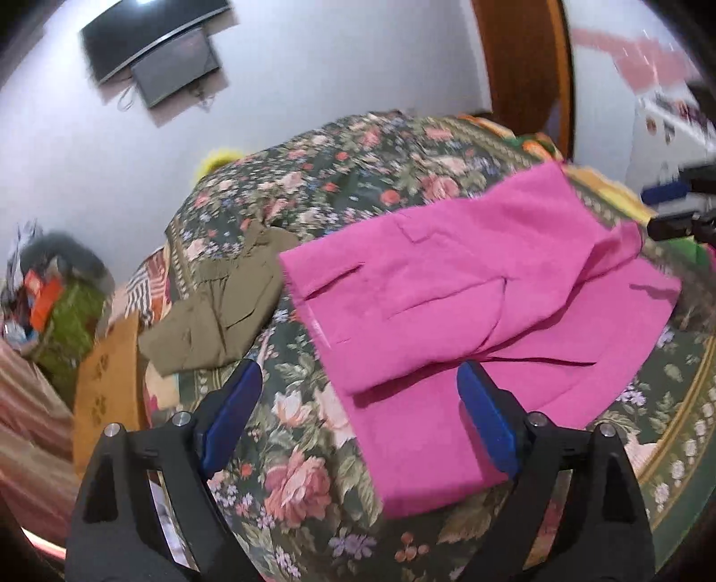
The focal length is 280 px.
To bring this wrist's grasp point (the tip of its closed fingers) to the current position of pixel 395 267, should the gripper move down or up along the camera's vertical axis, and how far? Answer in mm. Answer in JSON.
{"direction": "up", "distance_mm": 50}

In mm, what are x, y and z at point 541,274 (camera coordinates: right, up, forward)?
(153, 11, 194)

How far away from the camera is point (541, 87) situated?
1227 mm

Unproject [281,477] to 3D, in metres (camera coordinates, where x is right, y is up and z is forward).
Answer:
(-0.057, -0.138, 0.160)

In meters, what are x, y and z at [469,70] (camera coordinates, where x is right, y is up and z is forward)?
(0.884, 1.754, 1.563)

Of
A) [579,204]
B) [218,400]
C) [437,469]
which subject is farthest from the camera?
[579,204]

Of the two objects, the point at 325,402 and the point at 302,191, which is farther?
the point at 302,191

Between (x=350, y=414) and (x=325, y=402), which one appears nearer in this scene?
(x=350, y=414)

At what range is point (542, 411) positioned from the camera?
0.112 m

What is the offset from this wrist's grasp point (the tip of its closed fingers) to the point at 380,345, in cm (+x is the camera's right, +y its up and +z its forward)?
(1.3, 0.1, 2.8)

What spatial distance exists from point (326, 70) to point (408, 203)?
1.384m

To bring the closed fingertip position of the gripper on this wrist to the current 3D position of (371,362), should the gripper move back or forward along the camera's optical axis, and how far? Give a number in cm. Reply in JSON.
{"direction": "forward", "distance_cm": 2.3}

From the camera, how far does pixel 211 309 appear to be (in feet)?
1.310

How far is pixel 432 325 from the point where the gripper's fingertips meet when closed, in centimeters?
5.6

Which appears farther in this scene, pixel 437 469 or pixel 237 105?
pixel 237 105

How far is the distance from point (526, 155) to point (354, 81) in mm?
1367

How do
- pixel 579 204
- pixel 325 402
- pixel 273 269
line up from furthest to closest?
1. pixel 273 269
2. pixel 579 204
3. pixel 325 402

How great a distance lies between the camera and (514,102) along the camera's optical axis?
4.993 ft

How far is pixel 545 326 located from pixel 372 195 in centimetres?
27.9

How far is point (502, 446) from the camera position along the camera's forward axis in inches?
2.51

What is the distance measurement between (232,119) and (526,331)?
4.841 ft

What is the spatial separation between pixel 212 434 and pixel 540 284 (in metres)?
0.229

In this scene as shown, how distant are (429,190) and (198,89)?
4.312ft

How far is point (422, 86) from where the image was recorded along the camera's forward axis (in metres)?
1.493

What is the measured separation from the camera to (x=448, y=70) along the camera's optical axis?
4.909 feet

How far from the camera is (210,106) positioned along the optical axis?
977 millimetres

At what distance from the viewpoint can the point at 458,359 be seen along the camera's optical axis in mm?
151
